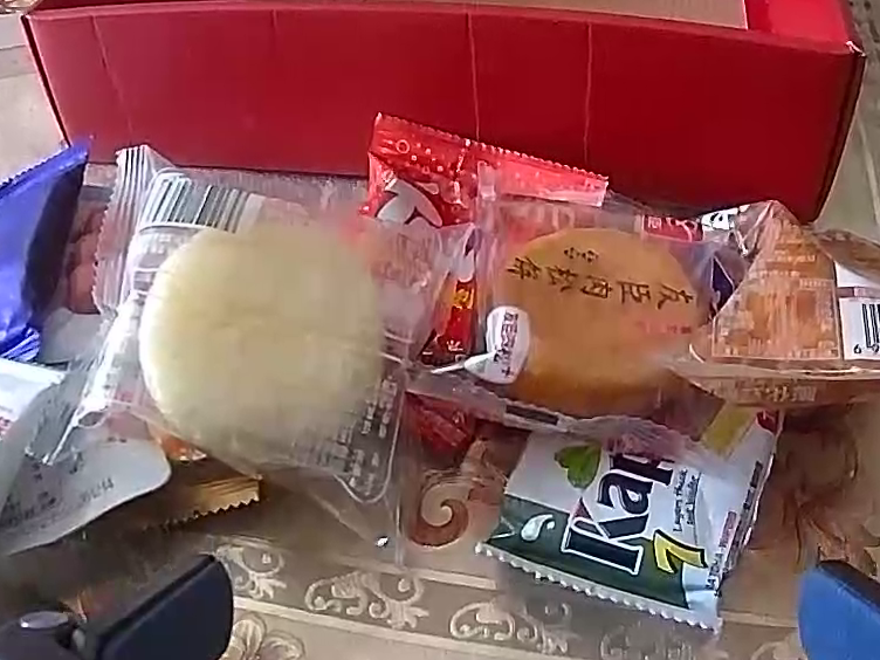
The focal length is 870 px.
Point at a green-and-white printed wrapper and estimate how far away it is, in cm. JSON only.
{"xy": [634, 530], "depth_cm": 19.3}
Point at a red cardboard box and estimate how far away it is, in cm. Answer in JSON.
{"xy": [582, 22], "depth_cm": 23.5}
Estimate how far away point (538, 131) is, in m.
0.268
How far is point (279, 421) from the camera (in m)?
0.184
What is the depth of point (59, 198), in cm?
25.8
